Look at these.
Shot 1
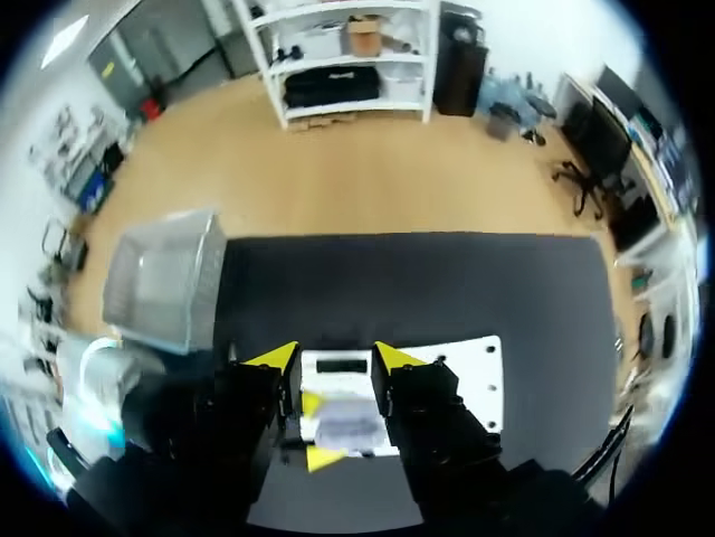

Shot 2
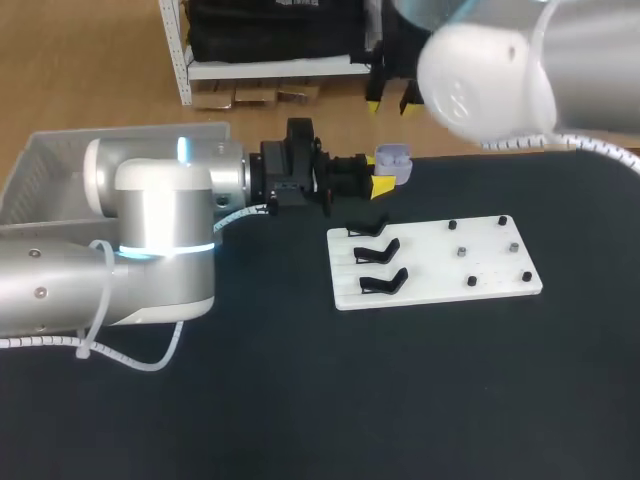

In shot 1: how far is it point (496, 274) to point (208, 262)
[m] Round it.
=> I get 0.5 m.
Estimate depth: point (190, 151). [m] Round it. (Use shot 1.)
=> I'd estimate 1.8 m.
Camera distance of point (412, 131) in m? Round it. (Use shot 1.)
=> Roughly 1.5 m.
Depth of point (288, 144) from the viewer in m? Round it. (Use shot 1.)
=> Point (288, 144) sits about 1.6 m away.
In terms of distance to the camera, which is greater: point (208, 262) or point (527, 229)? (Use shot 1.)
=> Point (527, 229) is more distant.
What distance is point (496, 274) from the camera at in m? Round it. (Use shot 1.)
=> 0.3 m or so.
